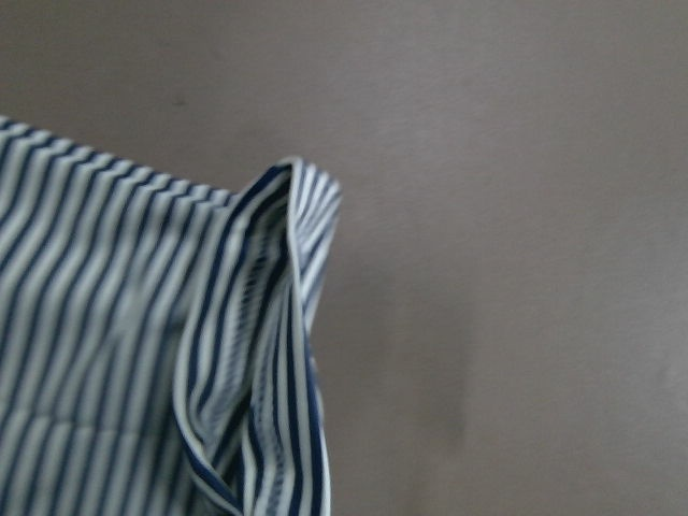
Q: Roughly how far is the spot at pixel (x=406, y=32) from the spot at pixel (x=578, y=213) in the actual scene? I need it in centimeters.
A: 10.4 centimetres
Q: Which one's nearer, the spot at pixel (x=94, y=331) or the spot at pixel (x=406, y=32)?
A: The spot at pixel (x=94, y=331)
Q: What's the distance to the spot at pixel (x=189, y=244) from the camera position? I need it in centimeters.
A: 16.0 centimetres
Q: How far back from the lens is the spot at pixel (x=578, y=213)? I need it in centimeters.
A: 21.1 centimetres
